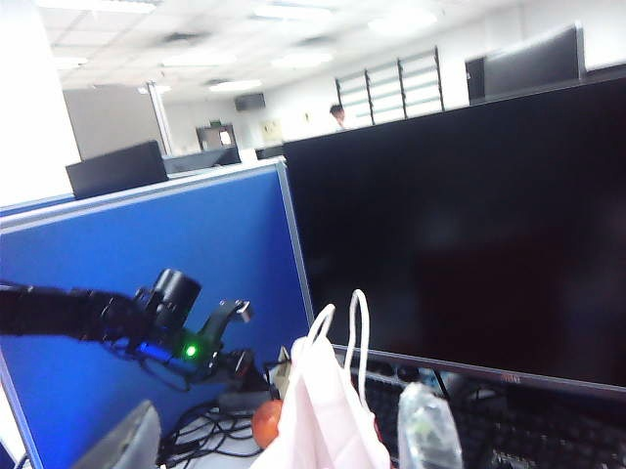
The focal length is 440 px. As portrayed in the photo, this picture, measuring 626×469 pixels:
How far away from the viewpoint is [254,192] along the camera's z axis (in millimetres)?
976

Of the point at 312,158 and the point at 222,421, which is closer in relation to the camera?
the point at 312,158

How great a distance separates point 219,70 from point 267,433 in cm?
672.4

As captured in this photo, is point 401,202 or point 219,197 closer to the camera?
point 401,202

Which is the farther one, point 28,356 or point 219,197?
point 219,197

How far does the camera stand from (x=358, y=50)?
676.9 cm

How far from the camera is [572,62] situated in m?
0.73

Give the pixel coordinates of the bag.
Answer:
(319, 410)

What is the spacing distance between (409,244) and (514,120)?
20.6cm

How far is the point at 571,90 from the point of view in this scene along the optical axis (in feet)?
1.52

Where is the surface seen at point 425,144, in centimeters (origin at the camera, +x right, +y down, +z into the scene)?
(13.6, -11.3, 56.6)

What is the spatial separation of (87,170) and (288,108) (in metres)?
5.91

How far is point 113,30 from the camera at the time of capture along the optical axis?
5116 mm

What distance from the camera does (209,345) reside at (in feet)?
2.07

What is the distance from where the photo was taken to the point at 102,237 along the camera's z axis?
0.75 meters

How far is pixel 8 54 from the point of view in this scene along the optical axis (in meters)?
2.65

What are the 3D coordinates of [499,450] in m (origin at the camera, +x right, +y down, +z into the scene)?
(0.240, 0.290, 0.595)

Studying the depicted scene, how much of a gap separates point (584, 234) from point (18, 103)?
3.15m
